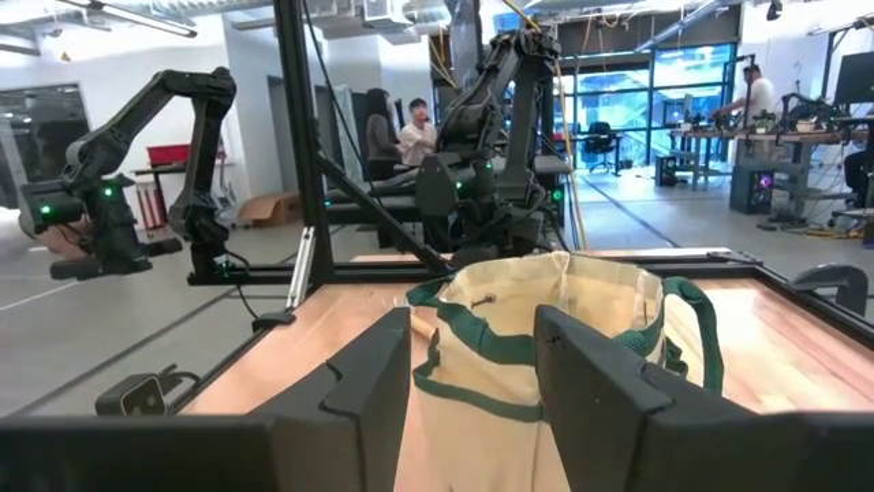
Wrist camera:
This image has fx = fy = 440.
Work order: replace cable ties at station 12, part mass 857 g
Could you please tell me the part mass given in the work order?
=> 857 g
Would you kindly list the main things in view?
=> Bag, gripper fingers, robot arms, wooden tabletop, people, desks, office chair, windows
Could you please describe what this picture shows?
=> A gripper's two dark fingers reach toward a cream bag with green trim on a wooden tabletop, with black robot arms and a few people in a bright workspace behind it.
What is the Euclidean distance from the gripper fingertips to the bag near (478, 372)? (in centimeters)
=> 15.6 cm
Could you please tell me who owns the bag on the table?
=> Sorry, the photo can't show that.
